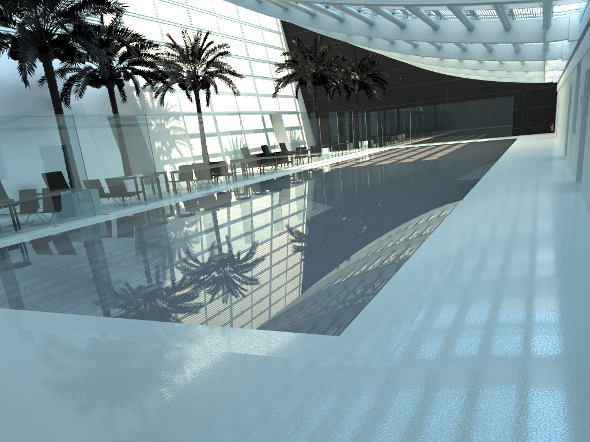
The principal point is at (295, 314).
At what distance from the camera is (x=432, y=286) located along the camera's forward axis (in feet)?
17.0

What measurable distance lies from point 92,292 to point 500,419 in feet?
17.2

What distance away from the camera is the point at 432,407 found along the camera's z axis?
296 centimetres

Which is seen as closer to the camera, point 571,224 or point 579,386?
point 579,386

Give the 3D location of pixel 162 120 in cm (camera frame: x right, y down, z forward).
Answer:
(-427, -627, 1624)

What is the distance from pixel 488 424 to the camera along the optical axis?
2747 mm

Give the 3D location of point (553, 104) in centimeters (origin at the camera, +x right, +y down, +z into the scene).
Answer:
(1773, -1442, 3446)

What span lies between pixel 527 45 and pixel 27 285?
19.3 metres

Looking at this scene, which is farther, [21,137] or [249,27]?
[249,27]

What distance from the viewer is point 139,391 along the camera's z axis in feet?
11.6

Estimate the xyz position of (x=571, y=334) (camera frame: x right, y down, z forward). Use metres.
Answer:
(2.05, 0.15, 3.73)

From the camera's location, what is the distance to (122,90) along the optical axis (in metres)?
21.6

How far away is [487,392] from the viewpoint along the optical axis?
306cm

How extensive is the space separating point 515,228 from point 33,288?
6.86 m

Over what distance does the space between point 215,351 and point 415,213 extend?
6.62 m

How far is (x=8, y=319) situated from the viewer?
18.3ft

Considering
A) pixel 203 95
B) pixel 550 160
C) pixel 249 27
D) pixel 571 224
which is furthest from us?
pixel 249 27

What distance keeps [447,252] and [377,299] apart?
1.92 metres

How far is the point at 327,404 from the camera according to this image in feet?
10.2

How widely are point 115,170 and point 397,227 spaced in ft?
31.5

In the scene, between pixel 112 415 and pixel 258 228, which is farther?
pixel 258 228

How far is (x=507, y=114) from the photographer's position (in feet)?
114

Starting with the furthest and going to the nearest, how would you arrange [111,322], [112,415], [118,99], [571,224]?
1. [118,99]
2. [571,224]
3. [111,322]
4. [112,415]
